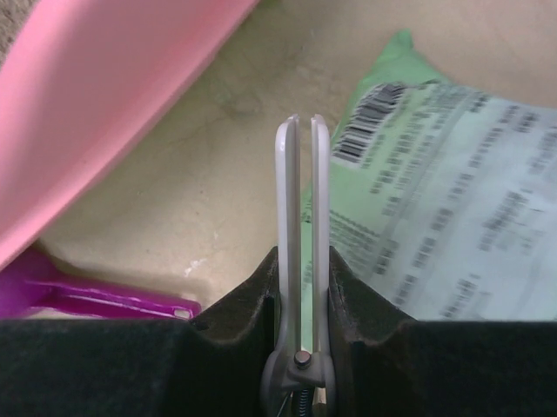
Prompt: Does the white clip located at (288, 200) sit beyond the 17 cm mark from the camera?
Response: no

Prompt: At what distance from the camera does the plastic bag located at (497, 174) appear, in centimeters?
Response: I'd say 18.4 cm.

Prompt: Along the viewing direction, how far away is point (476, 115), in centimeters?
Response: About 19.9 cm from the camera.

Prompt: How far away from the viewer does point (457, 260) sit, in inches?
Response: Looks like 7.1 in.

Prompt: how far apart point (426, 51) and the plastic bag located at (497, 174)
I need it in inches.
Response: The distance is about 5.7 in.

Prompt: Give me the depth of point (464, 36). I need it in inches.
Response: Depth: 11.1 in.

